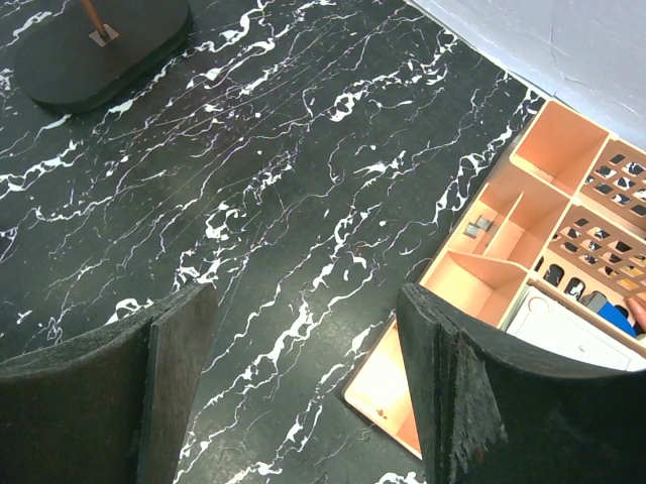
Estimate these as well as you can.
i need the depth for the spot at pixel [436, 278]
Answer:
The spot at pixel [436, 278] sits about 0.373 m away.
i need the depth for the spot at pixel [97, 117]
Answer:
The spot at pixel [97, 117] sits about 0.445 m away.
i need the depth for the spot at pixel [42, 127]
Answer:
The spot at pixel [42, 127] sits about 0.440 m away.
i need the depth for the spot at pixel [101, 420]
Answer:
The spot at pixel [101, 420] sits about 0.073 m away.
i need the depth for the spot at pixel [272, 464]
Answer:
The spot at pixel [272, 464] sits about 0.344 m away.
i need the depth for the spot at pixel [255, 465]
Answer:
The spot at pixel [255, 465] sits about 0.343 m away.
